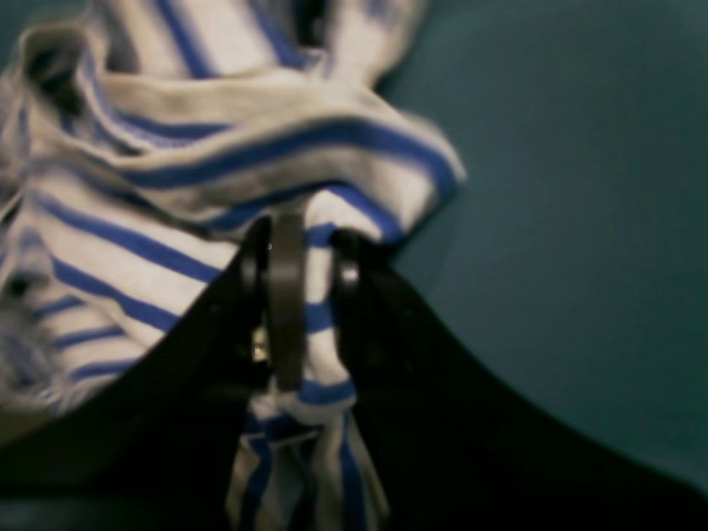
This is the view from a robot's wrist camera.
how far away is point <278, 195> from the camera in this shot
A: 11.2 centimeters
B: 2.8 centimeters
C: 5.6 centimeters
D: 22.5 centimeters
A
What's the camera's distance to point <529, 142>?
A: 9.6 centimeters
B: 16.7 centimeters
A
How far into the scene is point <677, 29>, counting from the camera?
A: 8.4 centimeters
B: 5.2 centimeters
C: 3.2 centimeters
A
In this picture, how far from the camera is point <639, 162>?
A: 14.3 centimeters
B: 8.8 centimeters
B
From where this photo was taken, how far away is point <526, 61>?
A: 9.5 centimeters
B: 20.0 centimeters
A
Please tell me the depth of point <696, 54> as seen from the camera.
A: 15.3 centimeters
B: 8.3 centimeters
B
What's the distance to point <672, 206> from the camera position?
A: 8.7 centimeters
B: 18.1 centimeters
A
